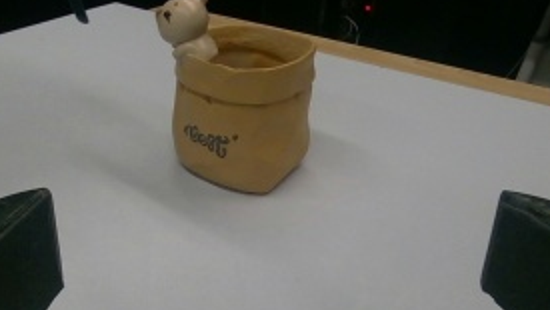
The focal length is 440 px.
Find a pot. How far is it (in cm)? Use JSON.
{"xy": [243, 119], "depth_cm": 22.7}
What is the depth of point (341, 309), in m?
0.191
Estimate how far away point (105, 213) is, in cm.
24.7
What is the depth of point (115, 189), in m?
0.265
